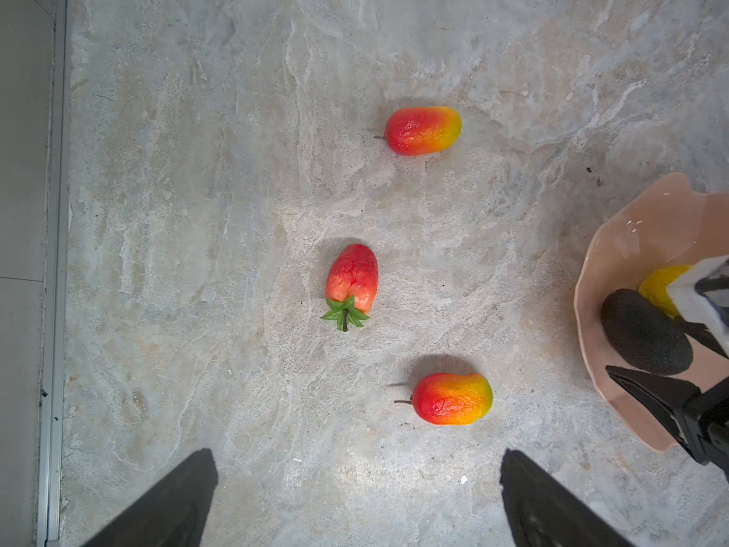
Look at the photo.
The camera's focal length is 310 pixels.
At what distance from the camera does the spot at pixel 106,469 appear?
Somewhere near 29.5 cm.
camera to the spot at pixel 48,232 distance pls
31.6 cm.
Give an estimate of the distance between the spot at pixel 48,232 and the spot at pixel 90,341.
That's roughly 11.6 cm.
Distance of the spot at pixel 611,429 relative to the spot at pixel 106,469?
Estimated: 53.2 cm.
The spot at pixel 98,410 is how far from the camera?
The spot at pixel 98,410 sits about 30.0 cm away.
